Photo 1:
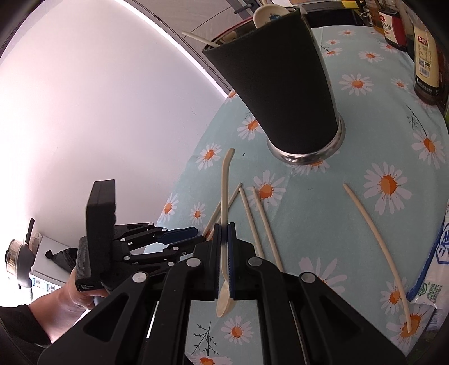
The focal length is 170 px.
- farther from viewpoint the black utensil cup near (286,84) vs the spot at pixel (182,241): the spot at pixel (182,241)
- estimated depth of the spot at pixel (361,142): 154 mm
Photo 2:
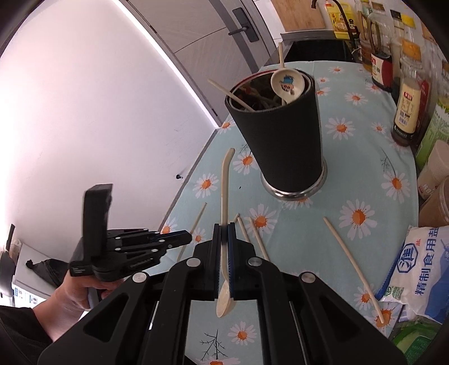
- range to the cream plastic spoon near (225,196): 142 mm
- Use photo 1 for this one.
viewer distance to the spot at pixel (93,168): 1024 mm
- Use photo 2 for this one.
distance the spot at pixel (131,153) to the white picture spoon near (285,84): 1352 mm
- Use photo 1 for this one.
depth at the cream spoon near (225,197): 141 mm
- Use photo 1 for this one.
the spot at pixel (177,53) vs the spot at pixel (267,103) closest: the spot at pixel (267,103)
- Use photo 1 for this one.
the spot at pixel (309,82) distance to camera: 113 mm
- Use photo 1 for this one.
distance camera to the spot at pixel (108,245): 126 mm
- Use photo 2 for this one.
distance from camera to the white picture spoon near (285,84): 175 mm
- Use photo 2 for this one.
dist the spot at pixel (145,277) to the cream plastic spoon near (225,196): 92 mm
